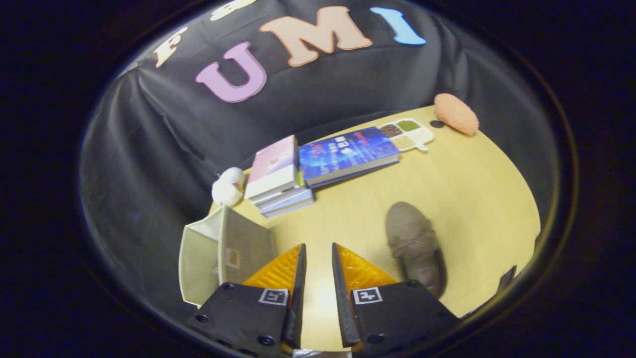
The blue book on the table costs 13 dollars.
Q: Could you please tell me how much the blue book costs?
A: 13 dollars
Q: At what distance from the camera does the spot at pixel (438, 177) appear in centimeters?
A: 34.9 centimetres
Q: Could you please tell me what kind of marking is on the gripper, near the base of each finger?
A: A black-and-white square marker
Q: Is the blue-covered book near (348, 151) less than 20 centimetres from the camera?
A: Nope
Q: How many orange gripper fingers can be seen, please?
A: Two fingers
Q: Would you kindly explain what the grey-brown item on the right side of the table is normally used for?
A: It is a shoe, worn to cover and protect the foot.
